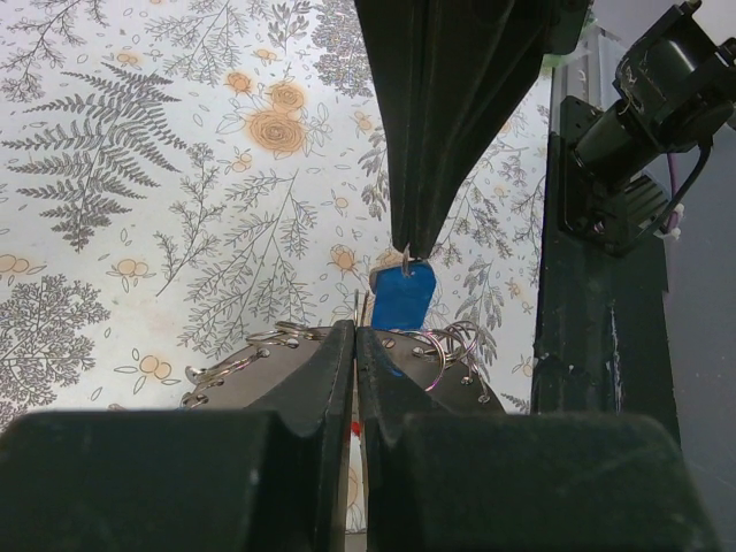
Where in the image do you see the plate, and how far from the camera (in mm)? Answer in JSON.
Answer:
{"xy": [247, 366], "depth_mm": 160}

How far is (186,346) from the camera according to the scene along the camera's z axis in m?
0.25

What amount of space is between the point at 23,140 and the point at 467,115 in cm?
28.7

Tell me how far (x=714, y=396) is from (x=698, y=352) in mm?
37

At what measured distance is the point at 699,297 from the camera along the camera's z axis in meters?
0.41

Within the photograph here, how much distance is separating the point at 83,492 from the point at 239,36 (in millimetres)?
426

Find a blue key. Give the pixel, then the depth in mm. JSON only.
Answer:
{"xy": [403, 297], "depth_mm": 166}

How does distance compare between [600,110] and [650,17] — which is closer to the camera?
[600,110]

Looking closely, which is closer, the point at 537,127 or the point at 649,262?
the point at 649,262

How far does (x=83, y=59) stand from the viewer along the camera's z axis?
321 millimetres

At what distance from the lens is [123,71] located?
0.33 metres

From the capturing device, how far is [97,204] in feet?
0.90

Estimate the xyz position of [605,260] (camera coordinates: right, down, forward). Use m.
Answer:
(0.217, -0.017, 0.395)

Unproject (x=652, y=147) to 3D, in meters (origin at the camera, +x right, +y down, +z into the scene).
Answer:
(0.255, -0.115, 0.387)

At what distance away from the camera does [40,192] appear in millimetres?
265

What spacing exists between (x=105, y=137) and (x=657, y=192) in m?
0.51

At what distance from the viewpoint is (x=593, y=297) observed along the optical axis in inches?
14.53

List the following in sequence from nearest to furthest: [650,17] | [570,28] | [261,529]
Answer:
[261,529] < [570,28] < [650,17]

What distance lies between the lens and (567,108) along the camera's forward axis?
0.48 m
